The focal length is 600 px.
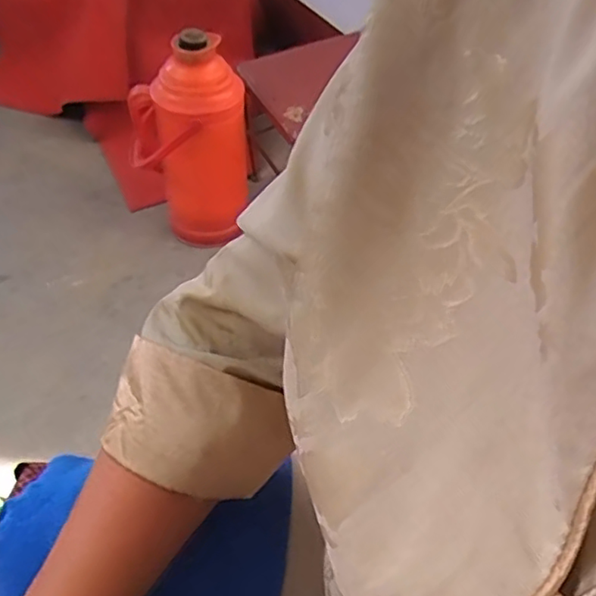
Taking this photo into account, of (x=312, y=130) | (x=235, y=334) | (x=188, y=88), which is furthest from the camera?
(x=188, y=88)

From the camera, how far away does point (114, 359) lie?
103.1 centimetres

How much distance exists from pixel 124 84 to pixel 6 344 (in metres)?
0.782

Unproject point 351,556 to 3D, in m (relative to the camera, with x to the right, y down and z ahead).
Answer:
(0.016, 0.076, 0.179)

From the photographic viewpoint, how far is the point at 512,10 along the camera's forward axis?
0.191 m

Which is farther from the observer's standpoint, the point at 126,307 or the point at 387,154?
the point at 126,307

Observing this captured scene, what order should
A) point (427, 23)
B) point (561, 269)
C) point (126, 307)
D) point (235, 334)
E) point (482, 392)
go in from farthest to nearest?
point (126, 307) > point (235, 334) > point (427, 23) > point (482, 392) > point (561, 269)

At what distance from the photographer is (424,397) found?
0.185 meters

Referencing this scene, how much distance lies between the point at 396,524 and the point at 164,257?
103.7 cm

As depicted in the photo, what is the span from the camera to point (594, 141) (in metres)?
0.148

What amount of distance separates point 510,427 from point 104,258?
42.46 inches

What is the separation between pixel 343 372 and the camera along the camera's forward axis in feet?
0.647

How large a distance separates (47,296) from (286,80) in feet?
1.984

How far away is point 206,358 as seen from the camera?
313 mm

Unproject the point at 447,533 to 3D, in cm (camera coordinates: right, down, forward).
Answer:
(4.1, 6.4, 16.5)

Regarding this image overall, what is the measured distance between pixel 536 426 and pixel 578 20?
109 mm

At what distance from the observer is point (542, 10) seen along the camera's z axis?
0.602ft

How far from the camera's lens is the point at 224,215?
3.973 ft

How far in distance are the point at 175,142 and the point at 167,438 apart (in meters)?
0.775

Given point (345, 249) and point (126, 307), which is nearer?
point (345, 249)

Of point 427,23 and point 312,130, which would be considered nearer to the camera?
point 427,23

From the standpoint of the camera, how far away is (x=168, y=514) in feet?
1.012

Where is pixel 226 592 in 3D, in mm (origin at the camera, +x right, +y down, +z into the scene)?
(-45, 185, 380)
